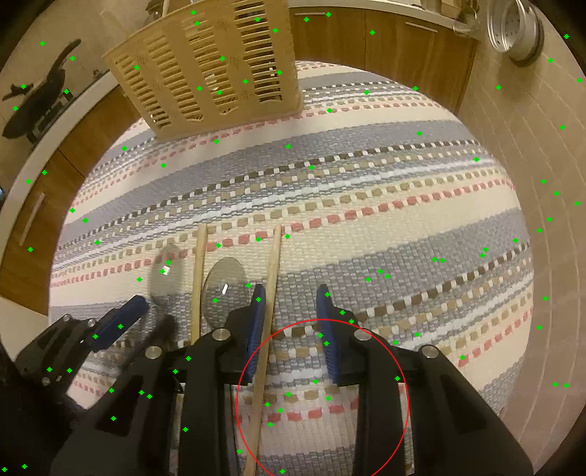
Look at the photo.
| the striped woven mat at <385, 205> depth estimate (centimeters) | 15.9 |
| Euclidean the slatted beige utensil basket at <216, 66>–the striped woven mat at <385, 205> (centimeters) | 19.1 |
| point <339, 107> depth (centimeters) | 21.4 |
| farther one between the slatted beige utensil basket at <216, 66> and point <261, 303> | slatted beige utensil basket at <216, 66> |
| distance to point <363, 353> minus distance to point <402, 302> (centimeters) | -5.8 |
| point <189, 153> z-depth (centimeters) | 21.4 |
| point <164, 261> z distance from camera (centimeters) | 16.3 |
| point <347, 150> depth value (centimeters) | 18.5 |
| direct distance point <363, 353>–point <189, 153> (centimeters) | 23.8 |
